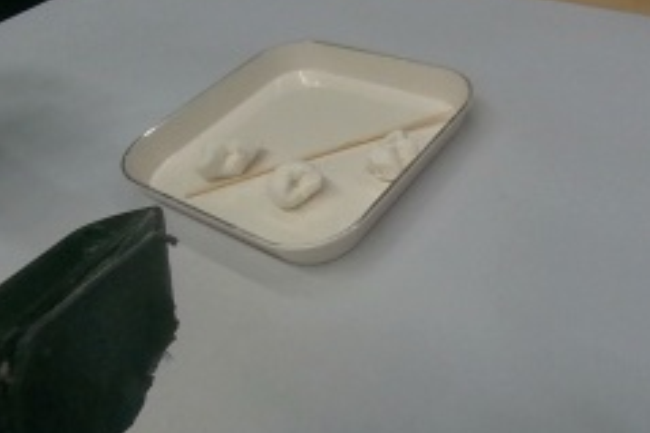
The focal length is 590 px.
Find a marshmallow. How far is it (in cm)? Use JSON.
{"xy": [297, 178], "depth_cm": 29.1}
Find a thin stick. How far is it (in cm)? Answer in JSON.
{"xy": [322, 153], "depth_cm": 31.6}
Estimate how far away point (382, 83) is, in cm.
35.6
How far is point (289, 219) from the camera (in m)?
0.281
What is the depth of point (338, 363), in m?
0.221
